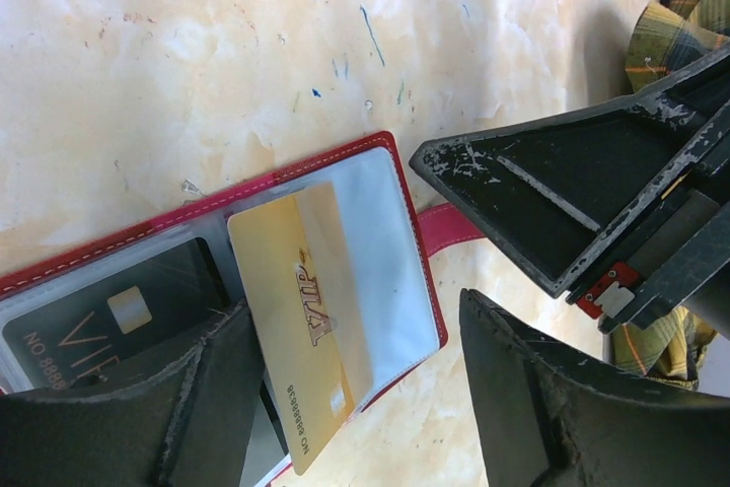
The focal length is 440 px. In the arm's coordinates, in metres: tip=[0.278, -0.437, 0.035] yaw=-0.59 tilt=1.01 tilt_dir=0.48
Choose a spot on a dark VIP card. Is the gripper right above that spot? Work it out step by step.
Dark VIP card: at (132, 309)
Where the gripper would land: (345, 296)
Offset right in the picture: about -0.066 m
Offset up in the picture: about -0.001 m
Picture right, in the arm's axes = (cos(yaw), sin(yaw)) = (cos(-0.59), sin(-0.59)) = (0.831, -0.556)
Picture up, in the arm's axes = (-sin(yaw), cos(yaw)) = (0.556, 0.831)
Move = offset right * picture right + offset up * picture up = -0.066 * (0.831, -0.556) + (-0.001) * (0.556, 0.831) = (-0.055, 0.036) m
Goal = tip + move = (0.278, -0.437) + (-0.055, 0.036) = (0.223, -0.401) m
Length of the move = sqrt((-0.055)^2 + 0.036^2) = 0.066 m
Lined up (within 0.02 m)? 0.066 >= 0.02, so no
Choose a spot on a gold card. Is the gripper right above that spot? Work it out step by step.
Gold card: at (287, 237)
Where the gripper would land: (345, 296)
Offset right in the picture: about -0.028 m
Offset up in the picture: about 0.021 m
Picture right, in the arm's axes = (cos(yaw), sin(yaw)) = (cos(-0.59), sin(-0.59)) = (0.831, -0.556)
Picture up, in the arm's axes = (-sin(yaw), cos(yaw)) = (0.556, 0.831)
Move = offset right * picture right + offset up * picture up = -0.028 * (0.831, -0.556) + 0.021 * (0.556, 0.831) = (-0.012, 0.033) m
Goal = tip + move = (0.278, -0.437) + (-0.012, 0.033) = (0.266, -0.404) m
Length of the move = sqrt((-0.012)^2 + 0.033^2) = 0.035 m
Lined up (within 0.02 m)? 0.035 >= 0.02, so no
